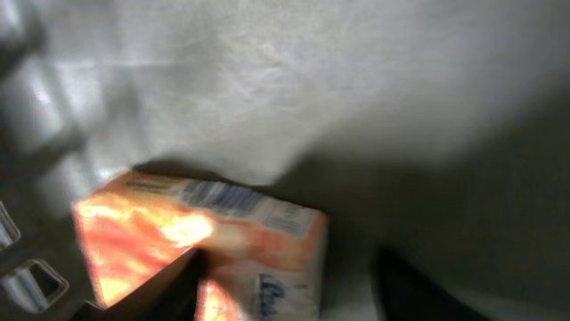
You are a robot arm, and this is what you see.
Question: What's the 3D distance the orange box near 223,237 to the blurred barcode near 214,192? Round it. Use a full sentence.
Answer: Between the orange box near 223,237 and the blurred barcode near 214,192, the distance is 0.02 m.

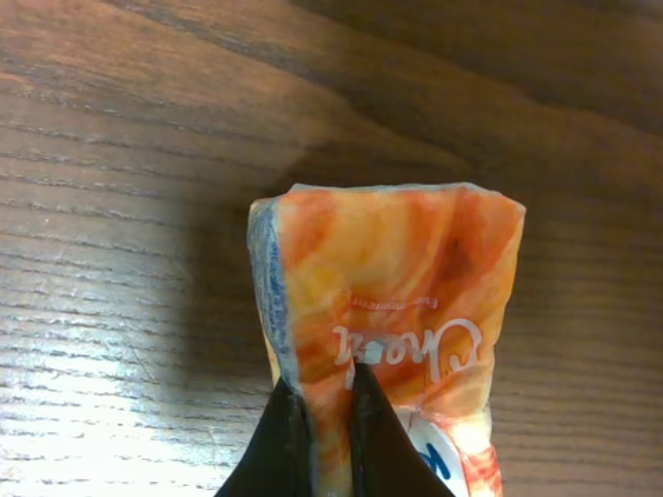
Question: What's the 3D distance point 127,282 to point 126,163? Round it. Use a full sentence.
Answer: Between point 127,282 and point 126,163, the distance is 0.03 m.

